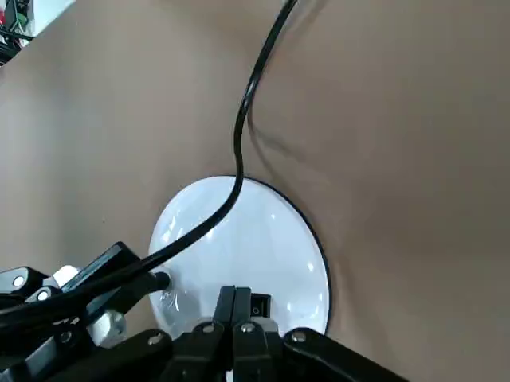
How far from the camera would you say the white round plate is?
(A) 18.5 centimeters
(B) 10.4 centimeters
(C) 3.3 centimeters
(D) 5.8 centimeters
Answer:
(A)
